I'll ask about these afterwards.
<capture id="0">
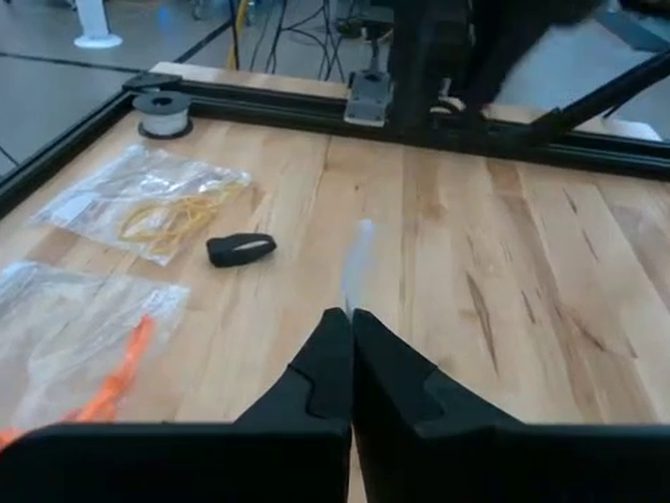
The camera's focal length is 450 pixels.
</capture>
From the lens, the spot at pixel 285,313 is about 34.0 centimeters away.
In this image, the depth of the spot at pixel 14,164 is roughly 182.9 centimeters.
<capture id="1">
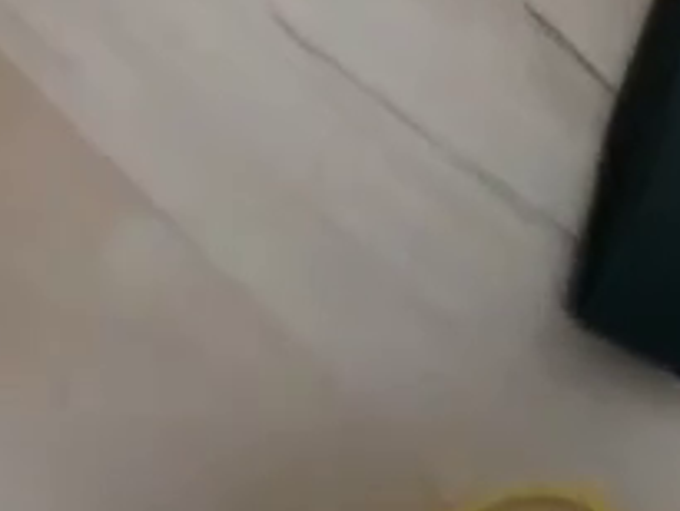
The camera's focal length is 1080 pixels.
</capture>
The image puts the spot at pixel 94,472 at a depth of 9.5 centimeters.
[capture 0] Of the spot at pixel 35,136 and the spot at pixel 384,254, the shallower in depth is the spot at pixel 384,254.
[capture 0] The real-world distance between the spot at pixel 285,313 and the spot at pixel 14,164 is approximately 203.5 centimeters.
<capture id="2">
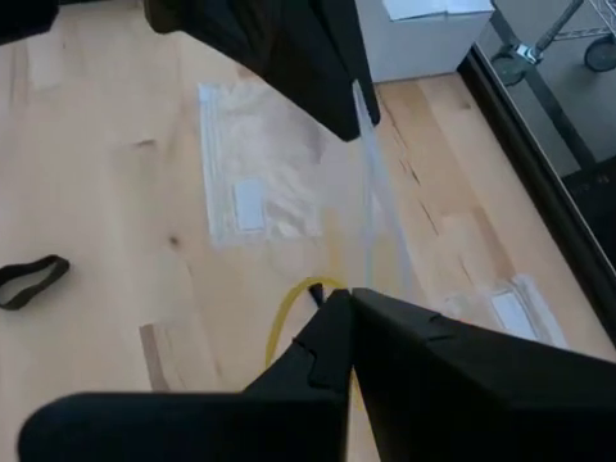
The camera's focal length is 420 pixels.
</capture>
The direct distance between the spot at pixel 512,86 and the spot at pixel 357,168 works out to 133.4 centimeters.
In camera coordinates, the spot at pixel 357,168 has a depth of 37.7 centimeters.
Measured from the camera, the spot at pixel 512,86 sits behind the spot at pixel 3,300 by 115.3 centimeters.
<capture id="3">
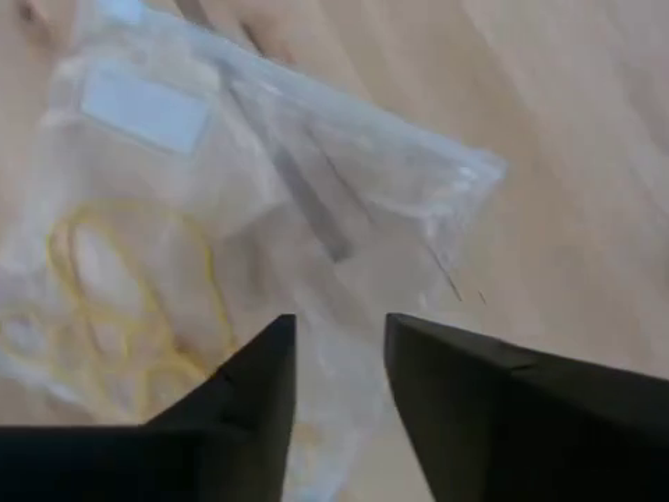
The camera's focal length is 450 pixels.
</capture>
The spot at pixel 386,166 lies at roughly 17.4 centimeters from the camera.
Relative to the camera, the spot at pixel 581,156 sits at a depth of 17.6 centimeters.
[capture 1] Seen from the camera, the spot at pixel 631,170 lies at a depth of 8.8 centimeters.
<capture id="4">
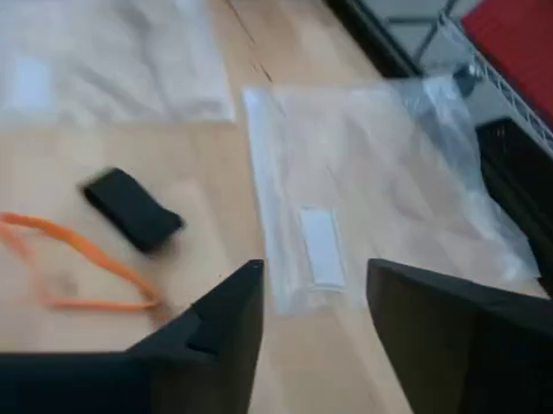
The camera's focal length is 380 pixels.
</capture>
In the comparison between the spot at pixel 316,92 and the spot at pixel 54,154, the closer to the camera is the spot at pixel 54,154.
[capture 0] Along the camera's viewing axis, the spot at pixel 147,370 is 28.8 centimeters out.
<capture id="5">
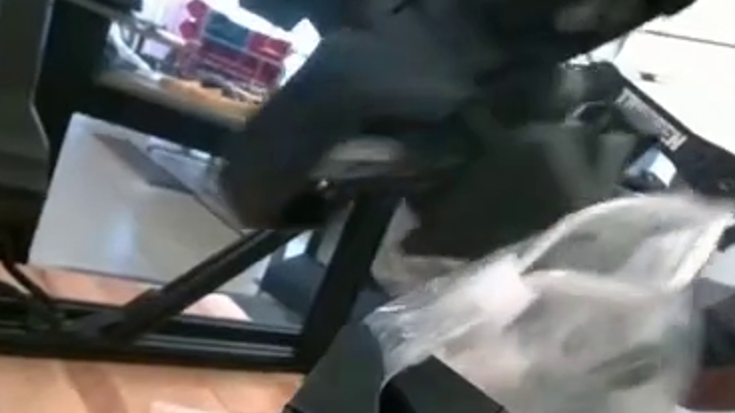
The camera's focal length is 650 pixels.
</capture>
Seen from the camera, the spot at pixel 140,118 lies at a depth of 89.6 centimeters.
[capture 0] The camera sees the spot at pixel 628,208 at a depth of 50.9 centimeters.
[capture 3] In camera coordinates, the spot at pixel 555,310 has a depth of 18.2 centimeters.
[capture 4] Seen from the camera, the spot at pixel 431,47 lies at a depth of 134.5 centimeters.
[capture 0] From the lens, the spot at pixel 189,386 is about 28.3 centimeters away.
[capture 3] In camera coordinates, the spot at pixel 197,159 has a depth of 17.2 centimeters.
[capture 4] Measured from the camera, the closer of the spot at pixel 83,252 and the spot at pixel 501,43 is the spot at pixel 83,252.
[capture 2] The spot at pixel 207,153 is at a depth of 36.2 centimeters.
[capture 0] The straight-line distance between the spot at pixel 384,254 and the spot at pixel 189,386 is 20.1 centimeters.
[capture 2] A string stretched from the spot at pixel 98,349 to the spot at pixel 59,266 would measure 6.6 centimeters.
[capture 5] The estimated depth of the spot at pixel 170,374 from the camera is 54.3 centimeters.
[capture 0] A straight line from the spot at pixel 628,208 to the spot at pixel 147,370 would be 51.0 centimeters long.
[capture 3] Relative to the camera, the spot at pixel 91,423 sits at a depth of 18.4 centimeters.
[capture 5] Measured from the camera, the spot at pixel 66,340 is 49.1 centimeters away.
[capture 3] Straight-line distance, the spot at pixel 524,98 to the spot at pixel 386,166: 5.6 centimeters.
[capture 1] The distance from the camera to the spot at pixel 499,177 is 10.0 centimeters.
